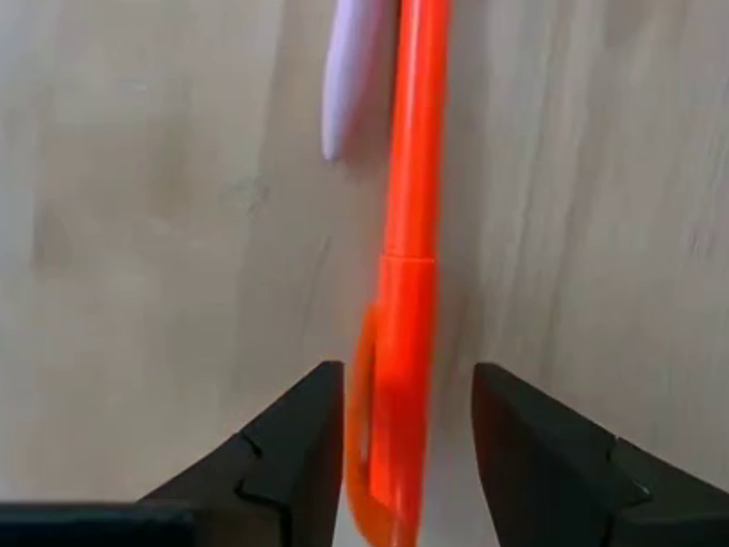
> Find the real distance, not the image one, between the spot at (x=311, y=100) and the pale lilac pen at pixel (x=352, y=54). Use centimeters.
1.1 centimeters
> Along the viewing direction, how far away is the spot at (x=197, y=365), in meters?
0.110 meters
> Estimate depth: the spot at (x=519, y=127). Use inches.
4.1 inches
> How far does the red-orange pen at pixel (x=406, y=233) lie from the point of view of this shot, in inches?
4.0 inches
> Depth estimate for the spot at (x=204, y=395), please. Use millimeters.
110 millimeters
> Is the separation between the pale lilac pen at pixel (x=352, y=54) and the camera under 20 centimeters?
yes
